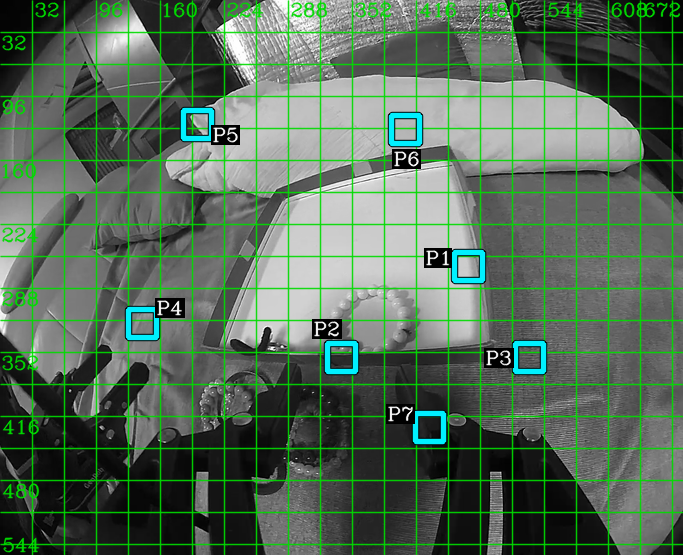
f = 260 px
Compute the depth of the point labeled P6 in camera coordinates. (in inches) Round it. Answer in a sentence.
Looking through the camera, the point labeled P6 is about 11 in away.

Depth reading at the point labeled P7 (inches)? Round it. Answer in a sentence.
Measured from the camera, the point labeled P7 is 3 in away.

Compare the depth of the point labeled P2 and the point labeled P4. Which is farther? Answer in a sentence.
For the point labeled P2 versus the point labeled P4, the deeper object is the point labeled P4.

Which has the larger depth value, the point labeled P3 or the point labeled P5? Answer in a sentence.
Between the point labeled P5 and the point labeled P3, the one that lies farther from the camera is the point labeled P5.

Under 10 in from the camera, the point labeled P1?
Yes.

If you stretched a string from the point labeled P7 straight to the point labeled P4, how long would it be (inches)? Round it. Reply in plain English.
Straight-line distance, the point labeled P7 to the point labeled P4: 21 in.

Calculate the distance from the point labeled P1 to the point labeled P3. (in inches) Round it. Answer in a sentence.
A straight line from the point labeled P1 to the point labeled P3 would be 3 in long.

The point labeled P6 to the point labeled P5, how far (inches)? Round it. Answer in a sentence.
In the real scene, the point labeled P6 and the point labeled P5 are separated by 16 in, point to point.

